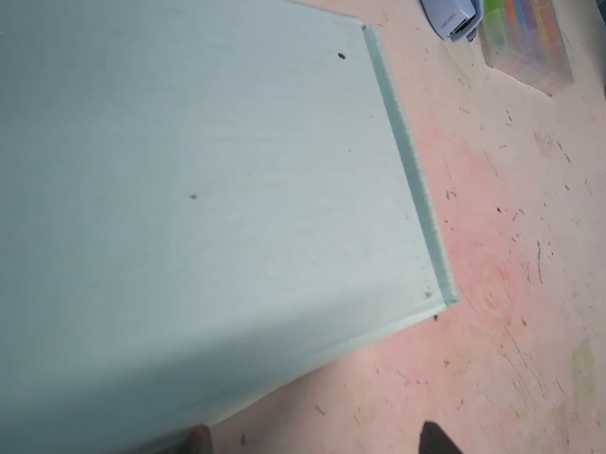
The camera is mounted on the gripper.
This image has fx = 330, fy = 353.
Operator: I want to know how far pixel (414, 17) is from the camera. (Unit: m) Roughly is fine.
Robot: Around 0.23 metres.
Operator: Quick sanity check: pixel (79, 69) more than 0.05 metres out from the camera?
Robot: Yes.
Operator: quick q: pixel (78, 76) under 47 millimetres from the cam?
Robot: No.
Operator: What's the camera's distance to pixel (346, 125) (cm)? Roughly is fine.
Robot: Around 16 centimetres.
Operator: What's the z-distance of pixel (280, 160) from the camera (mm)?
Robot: Around 128 millimetres.
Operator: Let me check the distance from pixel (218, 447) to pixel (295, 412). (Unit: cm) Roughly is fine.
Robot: Around 3 centimetres.
